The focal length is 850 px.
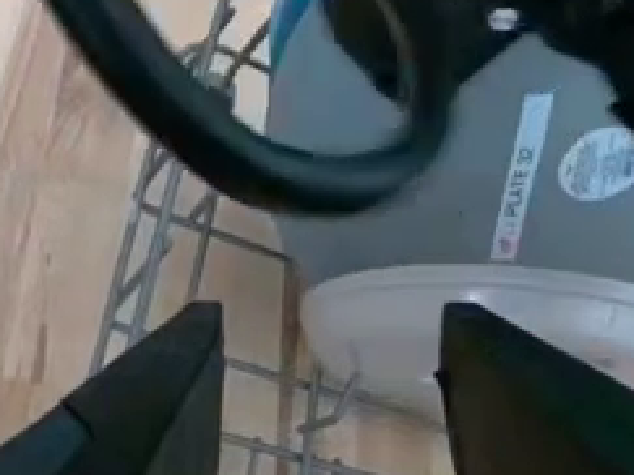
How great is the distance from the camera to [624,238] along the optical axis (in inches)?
14.18

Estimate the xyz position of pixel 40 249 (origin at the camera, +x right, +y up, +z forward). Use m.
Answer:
(-0.135, -0.006, 0.403)

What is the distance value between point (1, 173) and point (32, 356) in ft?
0.309

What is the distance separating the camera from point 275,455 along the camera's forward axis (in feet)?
1.362

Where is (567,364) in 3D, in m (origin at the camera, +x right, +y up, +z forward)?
(0.025, -0.013, 0.089)

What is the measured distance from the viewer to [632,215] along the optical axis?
355 mm

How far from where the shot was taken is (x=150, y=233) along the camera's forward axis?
431 mm

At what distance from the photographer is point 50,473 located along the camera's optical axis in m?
0.062

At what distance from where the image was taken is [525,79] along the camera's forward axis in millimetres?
324

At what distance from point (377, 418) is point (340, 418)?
22 millimetres

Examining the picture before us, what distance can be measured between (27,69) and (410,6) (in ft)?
1.002

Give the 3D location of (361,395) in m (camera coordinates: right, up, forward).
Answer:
(0.022, -0.081, 0.446)

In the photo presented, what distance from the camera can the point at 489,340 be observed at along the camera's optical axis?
0.094m

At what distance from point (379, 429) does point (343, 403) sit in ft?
0.118

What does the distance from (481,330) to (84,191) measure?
1.173ft

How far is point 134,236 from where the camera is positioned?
42.7cm

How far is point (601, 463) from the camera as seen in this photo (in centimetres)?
6.9
